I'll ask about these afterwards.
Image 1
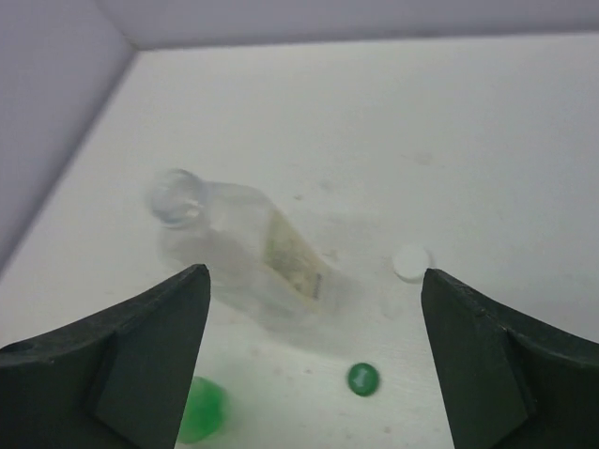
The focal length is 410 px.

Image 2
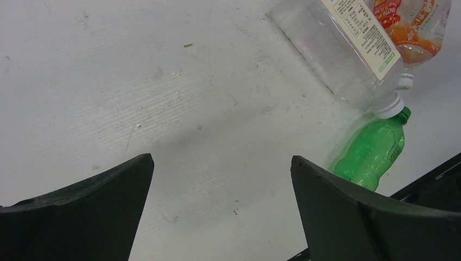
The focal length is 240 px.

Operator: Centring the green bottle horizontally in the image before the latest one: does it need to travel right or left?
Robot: Right.
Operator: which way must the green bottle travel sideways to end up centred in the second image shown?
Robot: Left.
